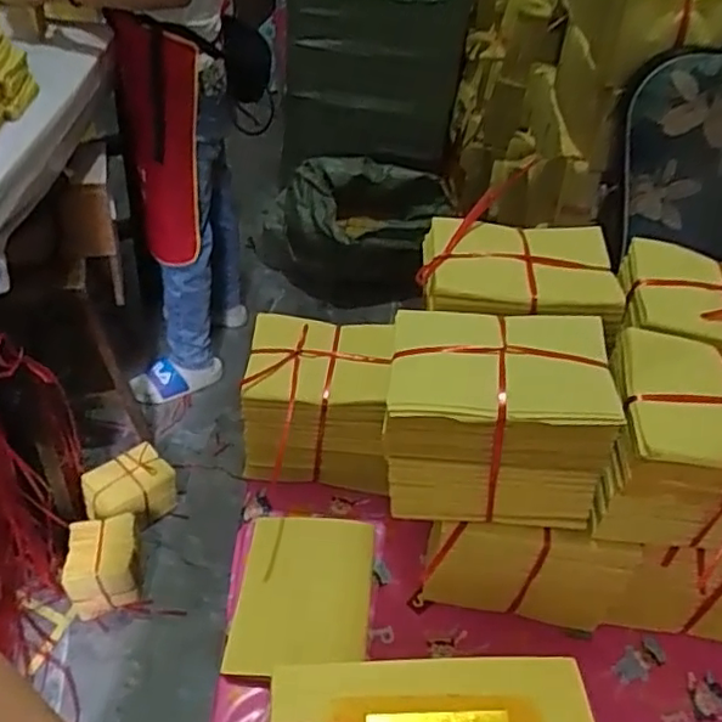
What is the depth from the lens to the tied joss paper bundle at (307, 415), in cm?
73.6
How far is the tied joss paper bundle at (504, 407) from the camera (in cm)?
56.5
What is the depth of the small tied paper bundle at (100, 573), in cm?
142.1
